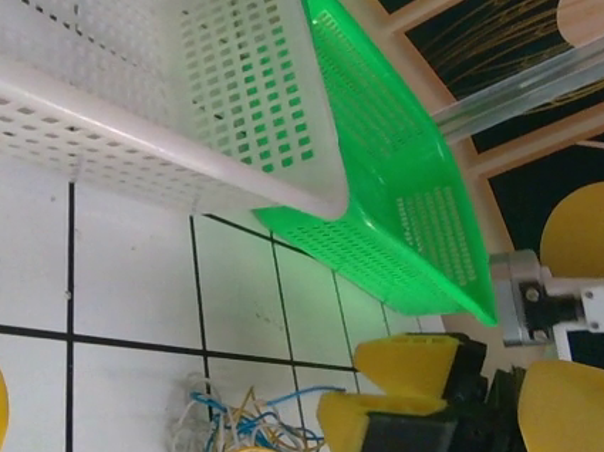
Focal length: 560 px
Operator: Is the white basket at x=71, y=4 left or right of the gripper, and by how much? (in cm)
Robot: Around 12.3cm to the left.
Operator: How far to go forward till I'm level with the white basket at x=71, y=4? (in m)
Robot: Close to 0.312m.
